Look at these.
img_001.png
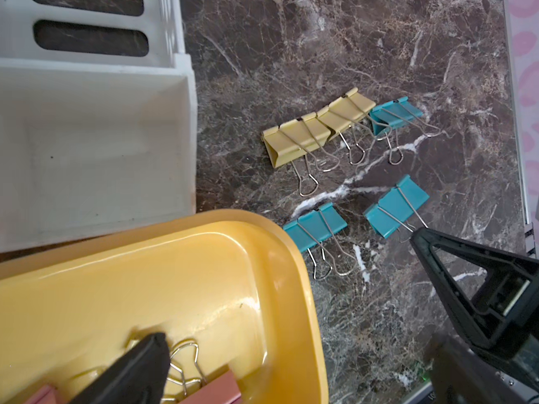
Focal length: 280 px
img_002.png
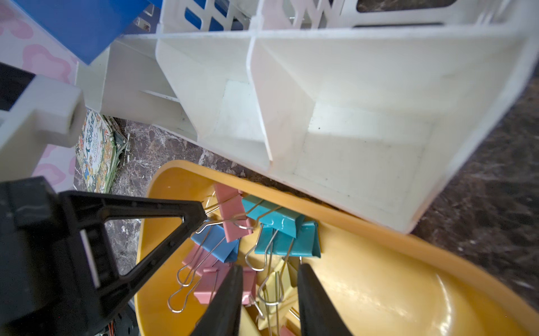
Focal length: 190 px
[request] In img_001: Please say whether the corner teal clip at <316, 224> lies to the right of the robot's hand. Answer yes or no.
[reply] yes
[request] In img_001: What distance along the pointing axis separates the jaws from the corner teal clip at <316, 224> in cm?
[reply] around 13.8 centimeters
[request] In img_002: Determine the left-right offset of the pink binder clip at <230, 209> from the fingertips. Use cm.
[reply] left by 3.4 centimeters
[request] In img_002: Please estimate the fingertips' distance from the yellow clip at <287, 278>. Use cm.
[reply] around 6.4 centimeters
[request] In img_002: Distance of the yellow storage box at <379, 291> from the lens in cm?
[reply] around 13.0 centimeters
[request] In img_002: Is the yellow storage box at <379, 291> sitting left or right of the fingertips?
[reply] right
